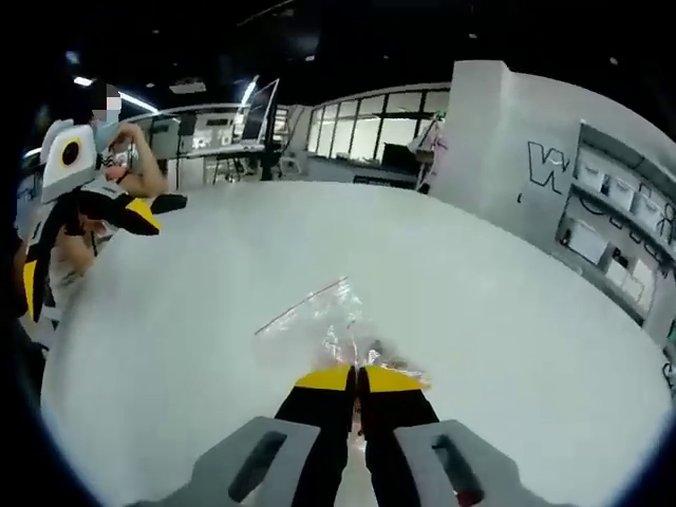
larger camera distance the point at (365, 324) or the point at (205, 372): The point at (365, 324)
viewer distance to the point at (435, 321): 8.3 inches
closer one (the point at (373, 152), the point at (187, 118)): The point at (187, 118)
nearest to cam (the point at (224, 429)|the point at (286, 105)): The point at (224, 429)
